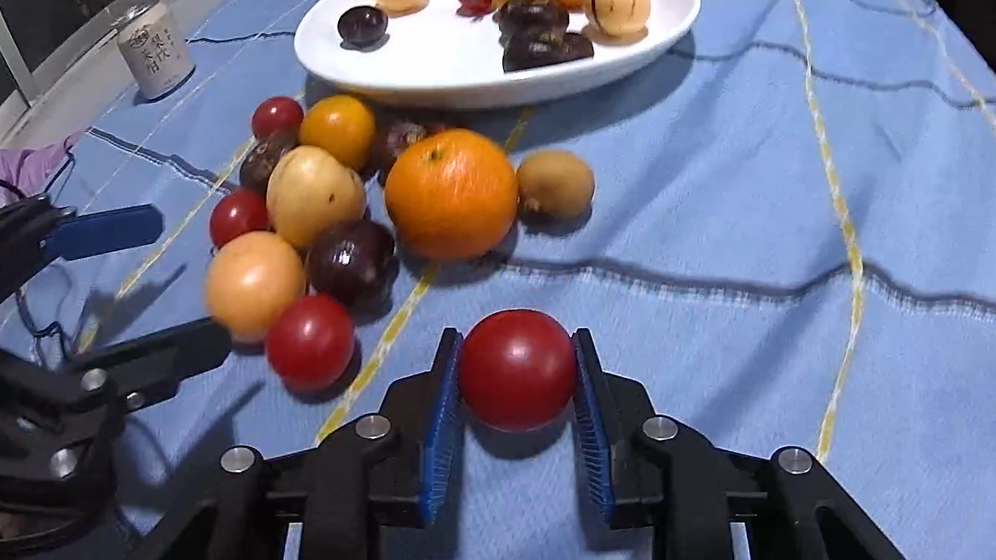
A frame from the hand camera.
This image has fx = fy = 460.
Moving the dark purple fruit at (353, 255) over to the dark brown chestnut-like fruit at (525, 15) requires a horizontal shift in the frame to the right.
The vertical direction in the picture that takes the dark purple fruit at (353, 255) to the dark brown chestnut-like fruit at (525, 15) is up.
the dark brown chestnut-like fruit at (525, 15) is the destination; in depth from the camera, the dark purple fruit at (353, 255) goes farther
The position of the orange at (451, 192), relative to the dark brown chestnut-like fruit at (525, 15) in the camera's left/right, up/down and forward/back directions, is 2 cm to the left, 11 cm down and 9 cm back.
